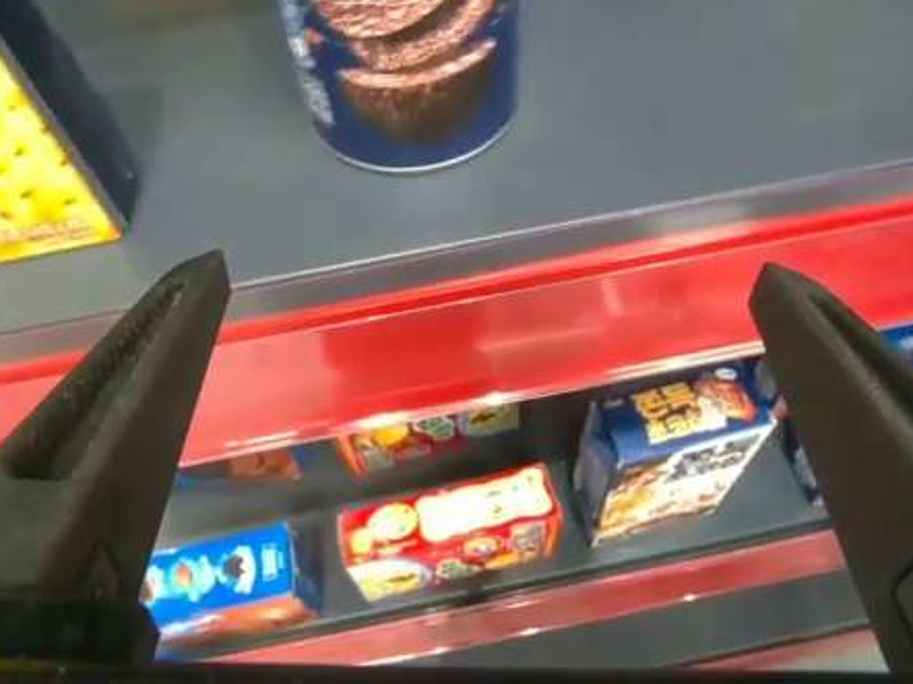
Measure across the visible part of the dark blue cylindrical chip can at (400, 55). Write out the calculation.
Physical size: about 5.9 cm
Endpoints: (294, 55), (517, 55)
Size in the image = 517 - 294 = 223 px
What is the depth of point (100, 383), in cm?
9.0
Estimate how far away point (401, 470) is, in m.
0.54
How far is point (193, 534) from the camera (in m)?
0.52
